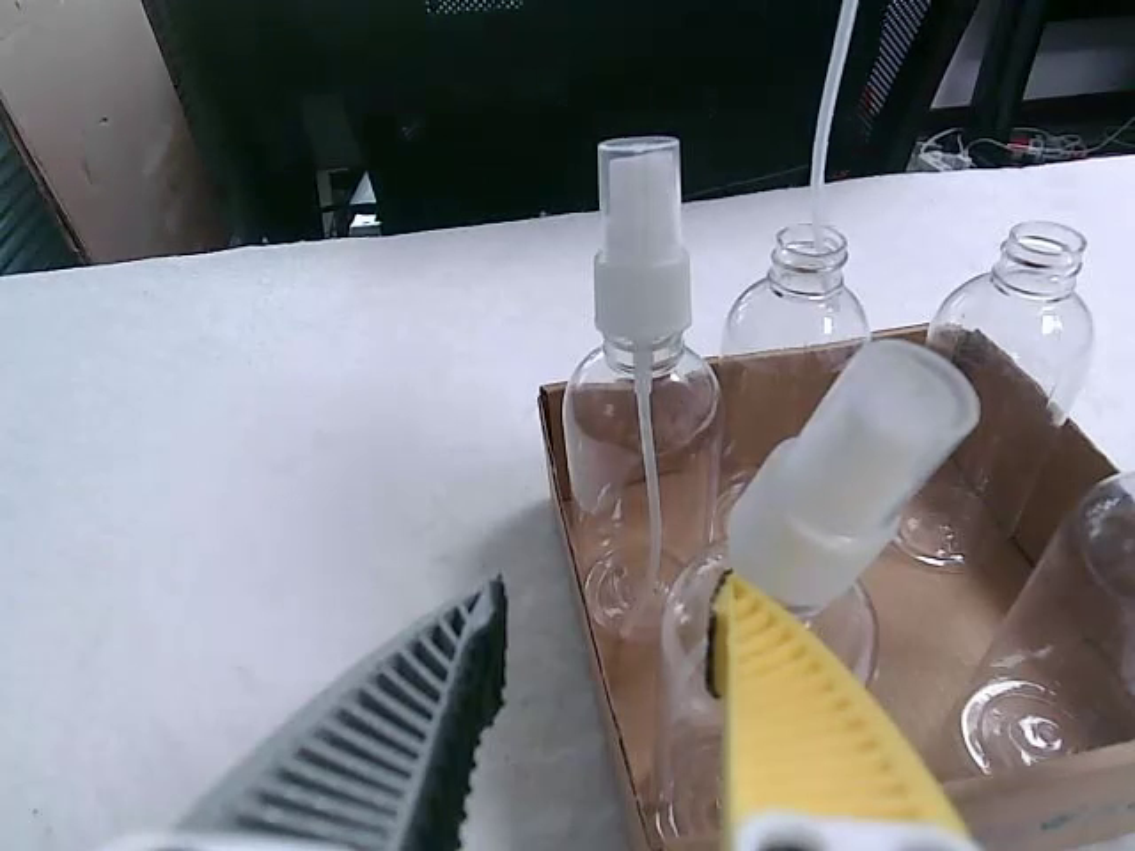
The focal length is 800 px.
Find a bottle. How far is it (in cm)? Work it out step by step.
Pixel: (644, 398)
Opposite edges: (564, 393), (717, 383)
Span in pixels = √((717 − 564)² + (393 − 383)²) = 153 px
True span ≈ 4.1 cm
Depth = focal length × true span ÷ span in pixels = 800 × 4.1 ÷ 153 = 21.4 cm
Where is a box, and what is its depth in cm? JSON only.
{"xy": [940, 619], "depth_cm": 26.1}
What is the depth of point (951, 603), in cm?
26.5
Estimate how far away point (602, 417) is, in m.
0.210
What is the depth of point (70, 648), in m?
0.274
